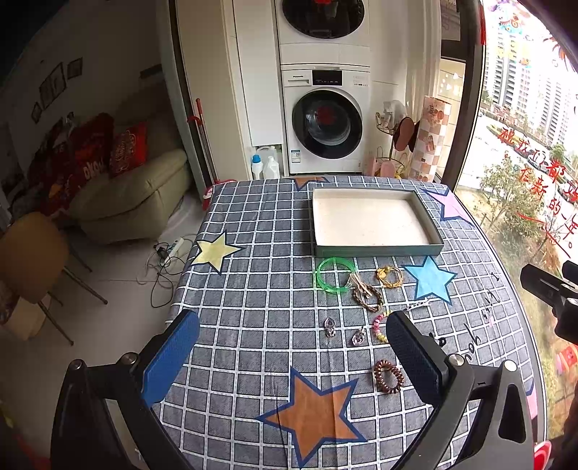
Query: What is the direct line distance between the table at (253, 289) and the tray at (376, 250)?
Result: 25.2cm
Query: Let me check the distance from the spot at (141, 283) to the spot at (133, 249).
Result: 35.4cm
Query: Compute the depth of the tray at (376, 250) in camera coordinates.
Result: 42.4cm
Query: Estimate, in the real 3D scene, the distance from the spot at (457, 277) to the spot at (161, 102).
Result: 176.9cm
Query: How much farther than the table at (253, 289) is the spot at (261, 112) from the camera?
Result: 92.9cm
